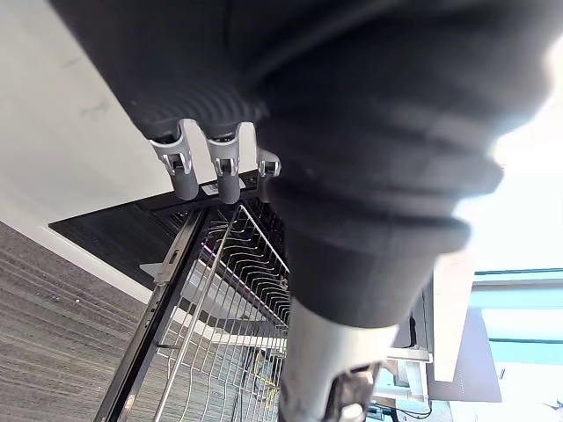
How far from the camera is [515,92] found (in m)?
0.050

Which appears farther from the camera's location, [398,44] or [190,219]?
[190,219]

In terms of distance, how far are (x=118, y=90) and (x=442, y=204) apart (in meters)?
0.095

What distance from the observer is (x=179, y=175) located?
15.7cm

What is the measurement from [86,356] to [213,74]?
94.2 cm

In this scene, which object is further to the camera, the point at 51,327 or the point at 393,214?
the point at 51,327

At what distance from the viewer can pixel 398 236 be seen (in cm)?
6.2

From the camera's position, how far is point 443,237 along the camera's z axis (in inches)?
2.43

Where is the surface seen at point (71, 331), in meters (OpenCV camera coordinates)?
(-0.568, 0.296, 0.697)

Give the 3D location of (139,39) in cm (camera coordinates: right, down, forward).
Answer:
(-3.4, -4.2, 6.2)

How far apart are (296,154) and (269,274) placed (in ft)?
1.613

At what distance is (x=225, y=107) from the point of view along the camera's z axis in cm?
8.4

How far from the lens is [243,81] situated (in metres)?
0.070

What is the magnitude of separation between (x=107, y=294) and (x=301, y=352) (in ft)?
2.959

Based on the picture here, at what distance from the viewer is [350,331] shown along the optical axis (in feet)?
0.245

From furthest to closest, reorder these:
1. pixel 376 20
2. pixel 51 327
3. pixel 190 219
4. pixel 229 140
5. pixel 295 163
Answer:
1. pixel 51 327
2. pixel 190 219
3. pixel 229 140
4. pixel 295 163
5. pixel 376 20

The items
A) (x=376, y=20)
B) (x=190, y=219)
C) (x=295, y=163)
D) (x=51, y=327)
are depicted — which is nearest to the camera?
(x=376, y=20)

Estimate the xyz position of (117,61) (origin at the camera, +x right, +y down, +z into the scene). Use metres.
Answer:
(-0.044, -0.040, 0.068)

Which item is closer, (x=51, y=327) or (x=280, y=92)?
(x=280, y=92)

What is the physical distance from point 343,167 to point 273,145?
0.022m

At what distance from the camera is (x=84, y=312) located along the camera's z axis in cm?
72.9

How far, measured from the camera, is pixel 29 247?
0.617 metres

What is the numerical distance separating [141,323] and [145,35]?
1.059 feet
